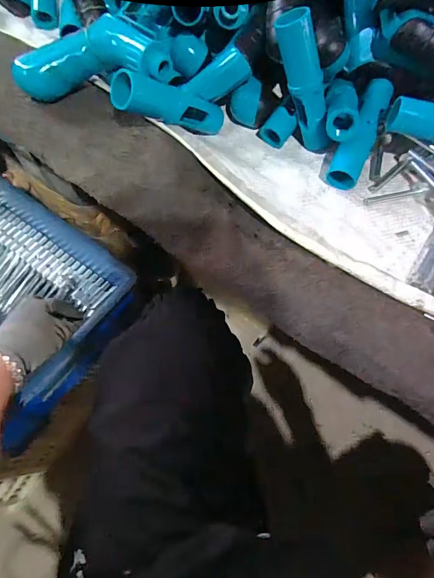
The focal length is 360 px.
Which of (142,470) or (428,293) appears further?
(142,470)

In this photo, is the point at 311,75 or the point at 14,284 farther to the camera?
the point at 14,284

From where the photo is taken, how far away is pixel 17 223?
0.60 meters

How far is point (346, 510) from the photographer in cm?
76.7

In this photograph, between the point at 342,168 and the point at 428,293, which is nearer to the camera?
the point at 428,293

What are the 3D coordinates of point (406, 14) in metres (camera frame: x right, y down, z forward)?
(0.167, -0.242, 0.319)

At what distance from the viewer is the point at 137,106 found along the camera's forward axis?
0.32 meters

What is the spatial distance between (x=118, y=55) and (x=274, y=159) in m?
0.17

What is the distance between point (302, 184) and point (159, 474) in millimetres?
318

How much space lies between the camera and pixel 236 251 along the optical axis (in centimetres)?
32.6

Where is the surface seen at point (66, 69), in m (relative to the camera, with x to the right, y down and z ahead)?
(-0.136, -0.198, 0.326)

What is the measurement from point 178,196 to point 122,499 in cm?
28.7

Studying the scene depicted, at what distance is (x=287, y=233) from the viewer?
0.33 metres

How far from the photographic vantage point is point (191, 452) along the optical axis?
36.0 centimetres

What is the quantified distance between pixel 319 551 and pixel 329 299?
0.68m

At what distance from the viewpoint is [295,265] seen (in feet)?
1.08

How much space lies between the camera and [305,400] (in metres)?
0.84

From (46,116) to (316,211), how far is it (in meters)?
0.27

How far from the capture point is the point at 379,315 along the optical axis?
12.42 inches

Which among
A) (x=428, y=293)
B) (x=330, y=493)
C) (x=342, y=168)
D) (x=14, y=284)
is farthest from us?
(x=330, y=493)

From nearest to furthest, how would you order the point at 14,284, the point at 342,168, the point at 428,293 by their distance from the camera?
the point at 428,293
the point at 342,168
the point at 14,284

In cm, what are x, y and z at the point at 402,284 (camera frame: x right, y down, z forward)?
(16.2, -0.4, 31.7)
